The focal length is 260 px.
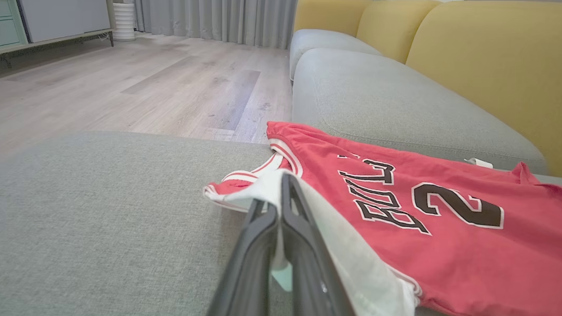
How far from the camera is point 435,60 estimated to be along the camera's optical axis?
1168 mm

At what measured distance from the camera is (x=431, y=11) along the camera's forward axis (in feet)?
4.305

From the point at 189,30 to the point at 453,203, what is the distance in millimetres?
3677

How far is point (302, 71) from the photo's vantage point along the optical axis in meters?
1.114

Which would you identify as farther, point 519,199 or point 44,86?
point 44,86

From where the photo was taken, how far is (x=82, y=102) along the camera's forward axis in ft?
4.181

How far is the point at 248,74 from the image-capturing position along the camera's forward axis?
81.46 inches

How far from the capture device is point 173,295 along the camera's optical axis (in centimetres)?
16.8

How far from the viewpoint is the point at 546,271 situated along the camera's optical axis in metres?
0.197

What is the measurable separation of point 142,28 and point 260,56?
173.1 centimetres

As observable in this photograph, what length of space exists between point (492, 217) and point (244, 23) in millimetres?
3512

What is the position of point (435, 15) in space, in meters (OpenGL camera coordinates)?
(0.756, 0.700, -1.254)

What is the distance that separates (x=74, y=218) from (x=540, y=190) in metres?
0.498

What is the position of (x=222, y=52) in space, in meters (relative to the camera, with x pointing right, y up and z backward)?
(-0.611, 1.101, -2.706)

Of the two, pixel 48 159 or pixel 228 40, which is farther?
pixel 228 40

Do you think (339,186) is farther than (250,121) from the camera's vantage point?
No

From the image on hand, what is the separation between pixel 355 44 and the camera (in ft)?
5.771
